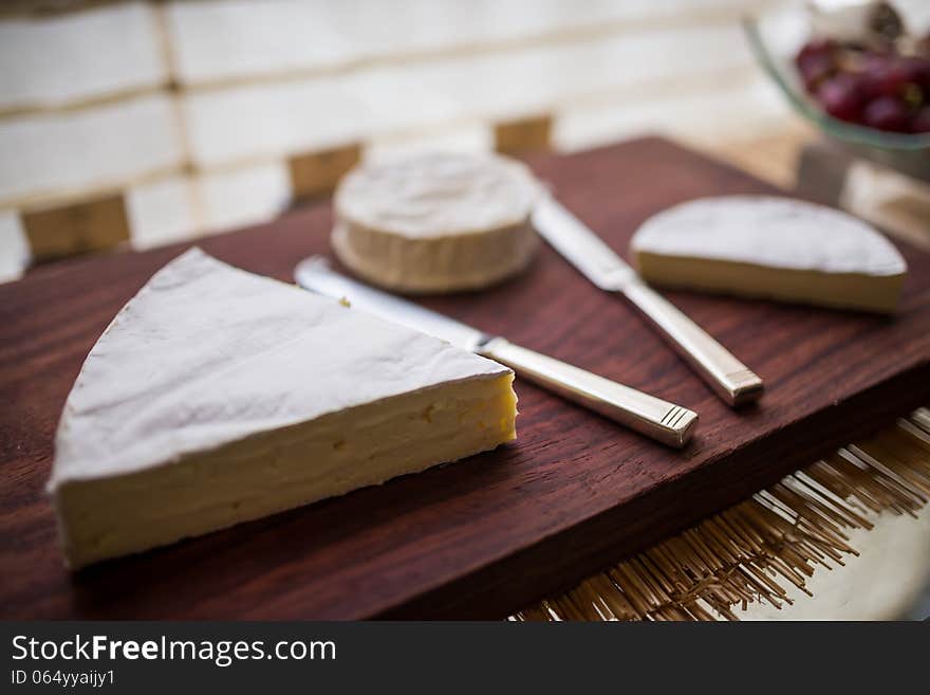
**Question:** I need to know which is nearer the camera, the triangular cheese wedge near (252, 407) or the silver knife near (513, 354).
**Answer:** The triangular cheese wedge, I think.

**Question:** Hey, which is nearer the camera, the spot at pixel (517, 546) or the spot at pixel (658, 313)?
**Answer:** Looks like the spot at pixel (517, 546).

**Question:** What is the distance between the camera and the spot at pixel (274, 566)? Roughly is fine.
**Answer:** Approximately 363 mm.

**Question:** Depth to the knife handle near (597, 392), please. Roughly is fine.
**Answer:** Somewhere near 412 mm.

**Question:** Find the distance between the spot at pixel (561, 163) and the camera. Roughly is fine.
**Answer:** Depth: 604 mm.

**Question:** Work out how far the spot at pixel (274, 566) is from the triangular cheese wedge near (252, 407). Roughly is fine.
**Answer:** Approximately 51 mm.

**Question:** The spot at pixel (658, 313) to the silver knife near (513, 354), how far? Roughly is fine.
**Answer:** Looks like 66 mm.

